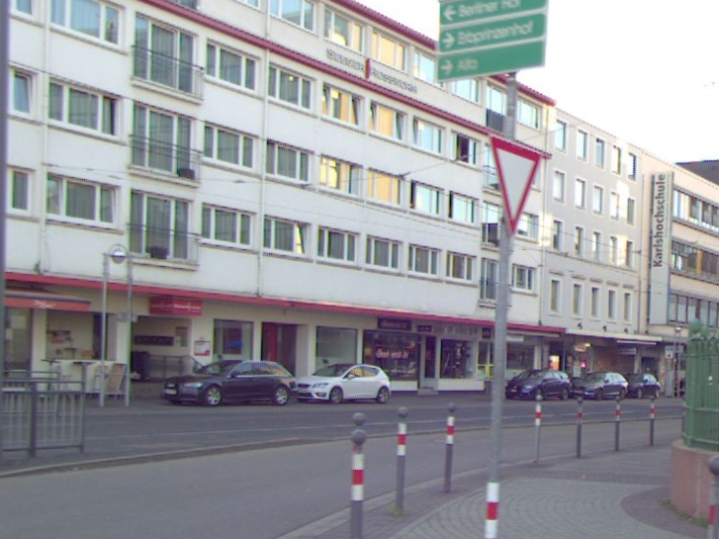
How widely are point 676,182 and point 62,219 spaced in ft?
165

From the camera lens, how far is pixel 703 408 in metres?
8.89

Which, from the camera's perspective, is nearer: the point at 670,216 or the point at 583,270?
the point at 583,270

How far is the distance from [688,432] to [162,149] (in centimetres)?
2885

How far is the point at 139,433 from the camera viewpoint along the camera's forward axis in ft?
53.7

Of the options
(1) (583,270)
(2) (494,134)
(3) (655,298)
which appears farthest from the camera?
(3) (655,298)

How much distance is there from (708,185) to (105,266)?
183ft

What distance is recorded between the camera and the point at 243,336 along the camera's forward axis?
38049mm

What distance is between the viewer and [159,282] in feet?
108

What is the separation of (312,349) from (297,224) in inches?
242

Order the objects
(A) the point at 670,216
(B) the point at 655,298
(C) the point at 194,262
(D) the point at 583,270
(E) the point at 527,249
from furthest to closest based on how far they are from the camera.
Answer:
1. (A) the point at 670,216
2. (B) the point at 655,298
3. (D) the point at 583,270
4. (E) the point at 527,249
5. (C) the point at 194,262

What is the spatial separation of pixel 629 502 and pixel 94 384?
71.3 ft

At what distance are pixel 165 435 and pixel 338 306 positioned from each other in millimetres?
25806

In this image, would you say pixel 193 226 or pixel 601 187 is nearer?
pixel 193 226

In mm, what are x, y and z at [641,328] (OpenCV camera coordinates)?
(18218, 3585, 61105)

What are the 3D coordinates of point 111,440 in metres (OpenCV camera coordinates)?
(-3.53, 2.39, 14.42)

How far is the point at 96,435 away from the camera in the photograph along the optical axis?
1568cm

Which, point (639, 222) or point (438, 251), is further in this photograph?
point (639, 222)

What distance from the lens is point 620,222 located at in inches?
2480

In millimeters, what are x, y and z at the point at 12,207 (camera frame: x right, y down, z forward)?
(-10243, -1683, 31182)

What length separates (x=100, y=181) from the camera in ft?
111

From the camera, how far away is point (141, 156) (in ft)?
114

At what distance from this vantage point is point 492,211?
17.9 ft
